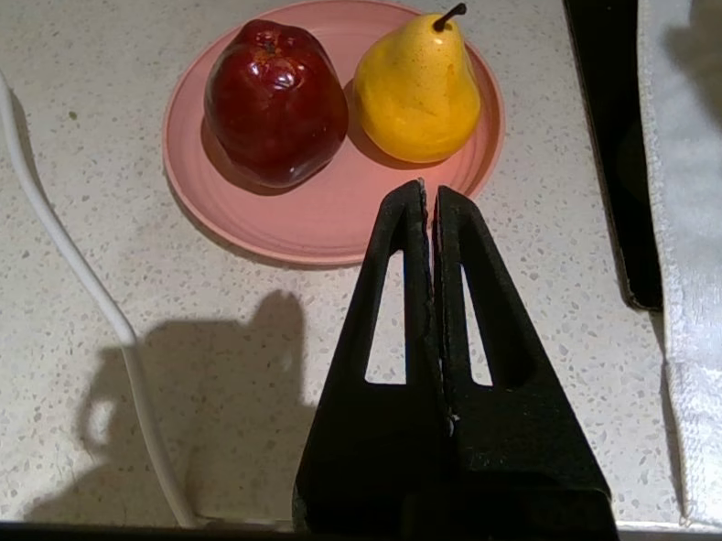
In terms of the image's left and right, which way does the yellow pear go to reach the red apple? left
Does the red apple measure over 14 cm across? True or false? False
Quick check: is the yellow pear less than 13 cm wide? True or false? True
